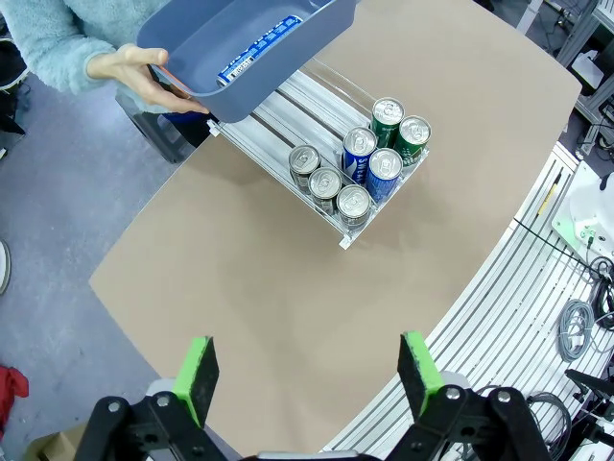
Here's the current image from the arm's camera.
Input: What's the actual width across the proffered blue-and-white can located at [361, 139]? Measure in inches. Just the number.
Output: 1.6
